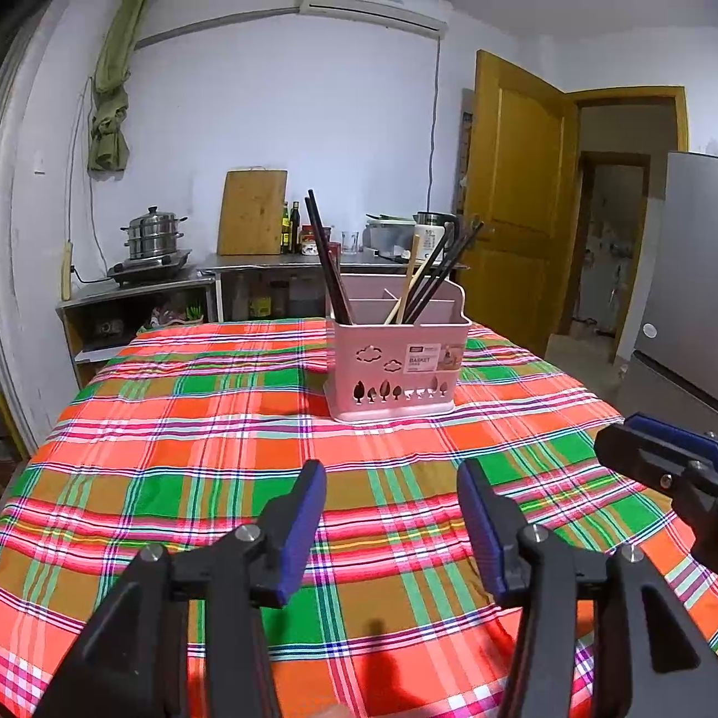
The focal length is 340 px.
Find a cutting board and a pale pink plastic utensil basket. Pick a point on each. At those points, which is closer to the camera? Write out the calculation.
Cutting board: pixel (251, 212), depth ≈ 140.8 cm
Pale pink plastic utensil basket: pixel (368, 355), depth ≈ 33.2 cm
Compare the depths: 33.2 < 140.8
Closer: pale pink plastic utensil basket
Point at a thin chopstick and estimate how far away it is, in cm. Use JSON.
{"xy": [429, 290], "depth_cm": 32.3}
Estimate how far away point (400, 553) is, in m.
0.218
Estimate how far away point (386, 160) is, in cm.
156.1
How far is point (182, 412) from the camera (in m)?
0.329
